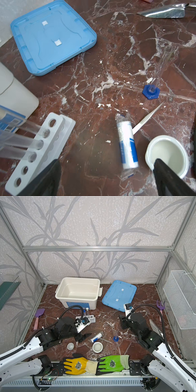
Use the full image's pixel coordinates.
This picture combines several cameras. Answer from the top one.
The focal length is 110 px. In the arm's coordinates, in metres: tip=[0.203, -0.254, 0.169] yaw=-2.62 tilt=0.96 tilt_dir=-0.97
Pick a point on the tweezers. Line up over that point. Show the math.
Tweezers: pixel (148, 119)
Spot straight below the gripper: (115, 166)
Error right in the picture ≈ 0.079 m
Error up in the picture ≈ 0.088 m
Picture right, in the arm's axes = (cos(yaw), sin(yaw)) = (cos(-2.62), sin(-2.62)) = (-0.867, -0.498)
Picture up, in the arm's axes = (-sin(yaw), cos(yaw)) = (0.498, -0.867)
Move = error right × picture right + error up × picture up = 0.079 × (-0.867, -0.498) + 0.088 × (0.498, -0.867) = (-0.025, -0.116) m
Target = tip + move = (0.203, -0.254) + (-0.025, -0.116) = (0.178, -0.370) m
Distance to move = √((-0.025)² + (-0.116)²) = 0.119 m
Lined up already (within 0.02 m)? 0.119 ≥ 0.02, so no
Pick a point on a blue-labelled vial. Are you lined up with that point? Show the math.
Blue-labelled vial: pixel (127, 145)
Spot straight below the gripper: (115, 166)
Error right in the picture ≈ 0.028 m
Error up in the picture ≈ 0.032 m
Picture right, in the arm's axes = (cos(yaw), sin(yaw)) = (cos(-2.62), sin(-2.62)) = (-0.867, -0.498)
Picture up, in the arm's axes = (-sin(yaw), cos(yaw)) = (0.498, -0.867)
Move = error right × picture right + error up × picture up = 0.028 × (-0.867, -0.498) + 0.032 × (0.498, -0.867) = (-0.008, -0.042) m
Target = tip + move = (0.203, -0.254) + (-0.008, -0.042) = (0.195, -0.296) m
Distance to move = √((-0.008)² + (-0.042)²) = 0.043 m
Lined up (within 0.02 m)? 0.043 ≥ 0.02, so no
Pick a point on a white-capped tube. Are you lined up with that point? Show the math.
White-capped tube: pixel (16, 120)
Spot straight below the gripper: (115, 166)
Error right in the picture ≈ -0.133 m
Error up in the picture ≈ 0.055 m
Picture right, in the arm's axes = (cos(yaw), sin(yaw)) = (cos(-2.62), sin(-2.62)) = (-0.867, -0.498)
Picture up, in the arm's axes = (-sin(yaw), cos(yaw)) = (0.498, -0.867)
Move = error right × picture right + error up × picture up = -0.133 × (-0.867, -0.498) + 0.055 × (0.498, -0.867) = (0.143, 0.019) m
Target = tip + move = (0.203, -0.254) + (0.143, 0.019) = (0.346, -0.235) m
Distance to move = √(0.143² + 0.019²) = 0.144 m
Lined up (within 0.02 m)? 0.144 ≥ 0.02, so no
